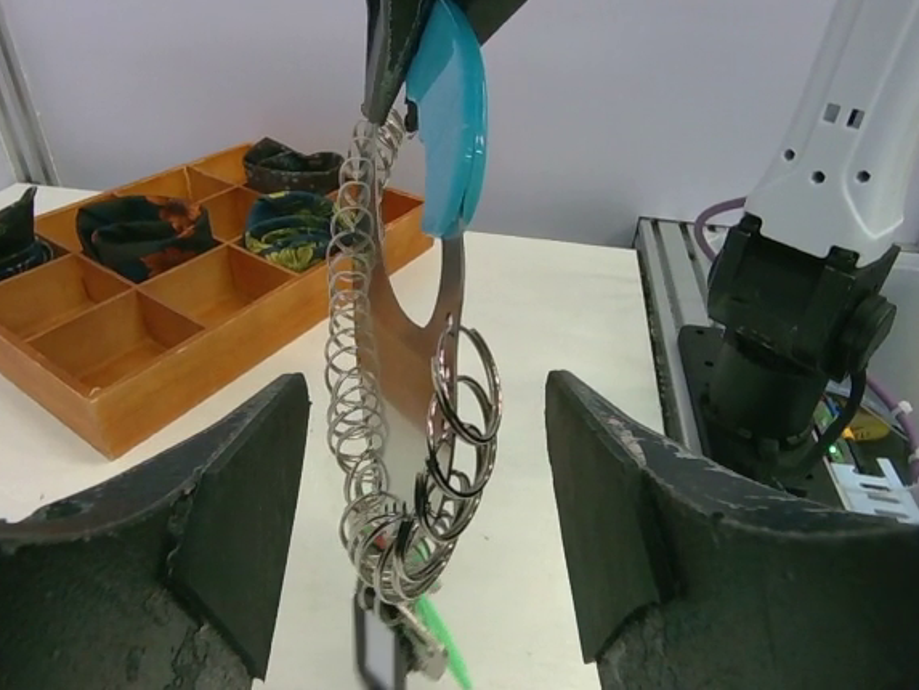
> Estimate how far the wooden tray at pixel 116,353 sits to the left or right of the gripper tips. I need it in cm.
Left by 22.9 cm
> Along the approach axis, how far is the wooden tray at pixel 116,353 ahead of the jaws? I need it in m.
Roughly 0.184 m
